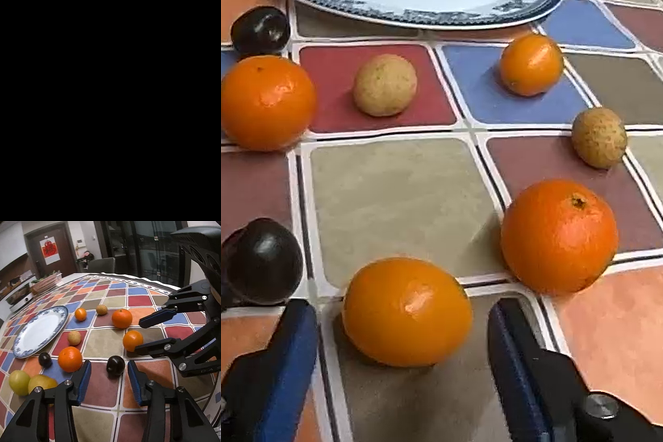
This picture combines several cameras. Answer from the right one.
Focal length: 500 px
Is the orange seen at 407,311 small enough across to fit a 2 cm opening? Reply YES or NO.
NO.
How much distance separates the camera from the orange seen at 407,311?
12.9 cm.
